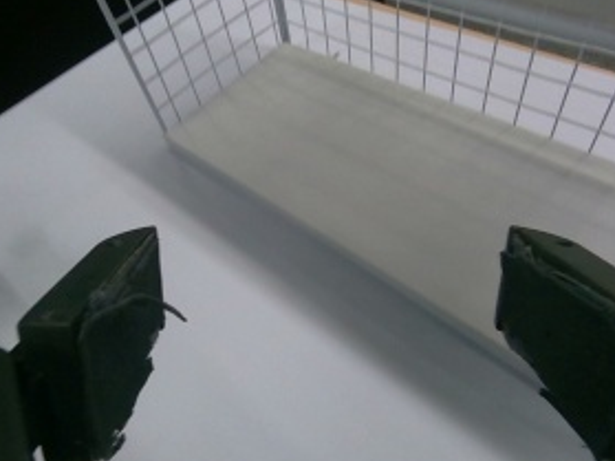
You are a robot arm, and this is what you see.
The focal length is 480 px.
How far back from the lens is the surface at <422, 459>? The depth is 24 centimetres.
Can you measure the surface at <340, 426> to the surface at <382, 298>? Around 8 centimetres, point to point.
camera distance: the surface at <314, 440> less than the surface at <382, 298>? yes
